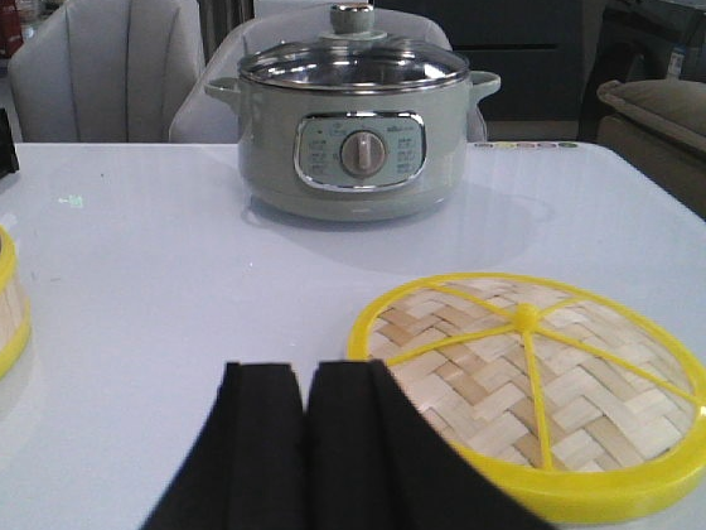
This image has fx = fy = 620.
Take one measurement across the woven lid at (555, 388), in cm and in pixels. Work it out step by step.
Physical span ≈ 20.9 cm
Edges: (410, 284), (678, 477)
Span in pixels = √((678 − 410)² + (477 − 284)²) = 330 px
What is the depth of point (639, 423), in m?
0.33
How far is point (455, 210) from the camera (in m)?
0.66
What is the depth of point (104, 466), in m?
0.34
